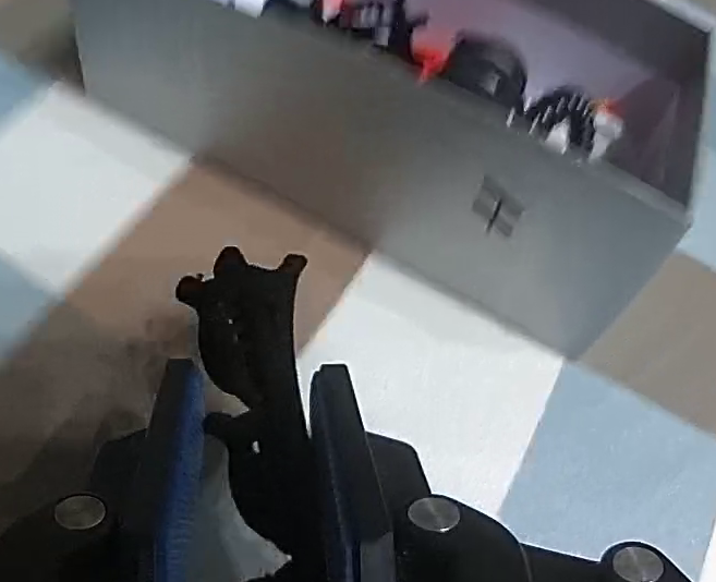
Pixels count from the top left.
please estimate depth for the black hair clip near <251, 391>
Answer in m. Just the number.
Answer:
0.126
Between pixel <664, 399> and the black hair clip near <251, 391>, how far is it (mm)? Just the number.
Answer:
125
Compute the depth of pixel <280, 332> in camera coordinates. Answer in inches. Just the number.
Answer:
5.2
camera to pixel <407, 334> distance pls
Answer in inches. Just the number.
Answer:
7.1
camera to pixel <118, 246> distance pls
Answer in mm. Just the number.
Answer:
180
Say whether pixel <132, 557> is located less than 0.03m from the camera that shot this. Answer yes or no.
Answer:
No.
